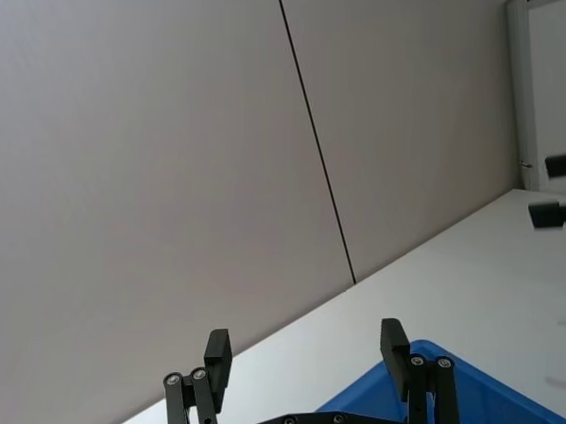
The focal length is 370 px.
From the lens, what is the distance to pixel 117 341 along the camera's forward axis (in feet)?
1.529

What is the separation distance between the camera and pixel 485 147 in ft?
2.319

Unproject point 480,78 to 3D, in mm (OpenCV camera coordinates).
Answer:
(359, -242, 666)

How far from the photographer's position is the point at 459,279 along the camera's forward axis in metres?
0.549

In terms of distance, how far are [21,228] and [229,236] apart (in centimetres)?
23.5

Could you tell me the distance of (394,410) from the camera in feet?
1.128

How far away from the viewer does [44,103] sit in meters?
0.388

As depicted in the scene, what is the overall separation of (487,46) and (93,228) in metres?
0.704

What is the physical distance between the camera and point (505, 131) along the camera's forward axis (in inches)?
28.47

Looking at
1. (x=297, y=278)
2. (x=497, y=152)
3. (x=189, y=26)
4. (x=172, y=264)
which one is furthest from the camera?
(x=497, y=152)

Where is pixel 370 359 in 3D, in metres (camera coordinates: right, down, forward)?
(0.108, 0.181, 0.455)

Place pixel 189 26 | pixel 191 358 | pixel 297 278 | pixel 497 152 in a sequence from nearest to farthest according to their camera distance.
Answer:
pixel 189 26
pixel 191 358
pixel 297 278
pixel 497 152

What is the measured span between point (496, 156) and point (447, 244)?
22.7cm

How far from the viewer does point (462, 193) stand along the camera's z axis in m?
0.700

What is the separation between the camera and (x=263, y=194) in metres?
0.518

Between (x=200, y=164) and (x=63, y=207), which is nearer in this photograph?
(x=63, y=207)

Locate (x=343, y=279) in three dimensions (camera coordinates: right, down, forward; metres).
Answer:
(0.099, 0.110, 0.608)

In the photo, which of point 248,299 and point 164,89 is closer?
point 164,89

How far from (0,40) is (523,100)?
795 mm

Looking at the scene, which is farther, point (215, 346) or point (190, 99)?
point (190, 99)

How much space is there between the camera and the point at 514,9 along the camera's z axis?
638 millimetres

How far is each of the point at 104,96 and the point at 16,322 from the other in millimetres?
269

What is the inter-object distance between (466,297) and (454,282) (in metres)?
0.040
